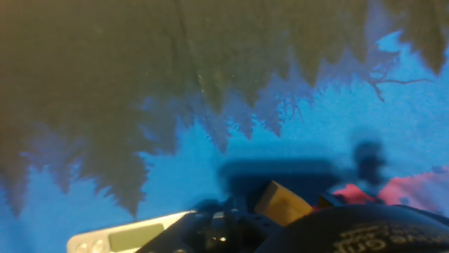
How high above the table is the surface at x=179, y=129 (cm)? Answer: 0 centimetres
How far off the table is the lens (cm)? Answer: 27 centimetres
